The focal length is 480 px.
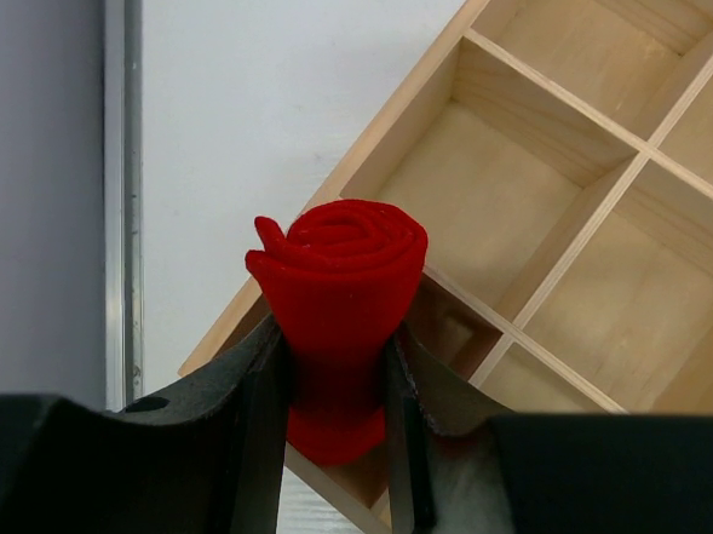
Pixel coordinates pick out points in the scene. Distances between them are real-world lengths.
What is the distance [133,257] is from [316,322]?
16.9 cm

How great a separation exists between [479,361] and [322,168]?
0.11 metres

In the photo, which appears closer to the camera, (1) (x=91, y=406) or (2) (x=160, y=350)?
(2) (x=160, y=350)

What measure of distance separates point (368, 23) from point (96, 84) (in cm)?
16.2

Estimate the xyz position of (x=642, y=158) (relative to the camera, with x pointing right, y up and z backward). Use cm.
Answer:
(9.4, 3.6, -15.4)

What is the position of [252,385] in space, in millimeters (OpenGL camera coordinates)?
(-19, -22, -86)

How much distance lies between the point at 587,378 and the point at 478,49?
0.14m

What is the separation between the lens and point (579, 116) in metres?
0.16

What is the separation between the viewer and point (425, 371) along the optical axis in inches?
3.82

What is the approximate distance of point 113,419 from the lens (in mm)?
34

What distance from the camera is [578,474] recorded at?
0.03m

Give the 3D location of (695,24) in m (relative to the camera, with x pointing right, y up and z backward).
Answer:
(0.138, 0.098, -0.189)

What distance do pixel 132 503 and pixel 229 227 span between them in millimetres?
195

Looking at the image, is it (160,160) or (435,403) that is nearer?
(435,403)

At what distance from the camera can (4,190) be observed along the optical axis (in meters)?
0.20

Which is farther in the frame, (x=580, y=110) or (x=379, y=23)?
(x=379, y=23)

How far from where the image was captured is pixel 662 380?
19.3cm

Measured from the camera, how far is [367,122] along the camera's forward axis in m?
0.22

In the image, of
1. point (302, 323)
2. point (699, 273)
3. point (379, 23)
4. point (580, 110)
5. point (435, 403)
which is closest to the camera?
point (435, 403)

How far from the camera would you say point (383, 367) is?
11.2 centimetres

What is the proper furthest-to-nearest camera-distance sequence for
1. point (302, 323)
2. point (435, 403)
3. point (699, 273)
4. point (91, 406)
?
point (91, 406), point (699, 273), point (302, 323), point (435, 403)

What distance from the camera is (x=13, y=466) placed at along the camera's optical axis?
32mm

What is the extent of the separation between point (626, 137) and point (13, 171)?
249 millimetres
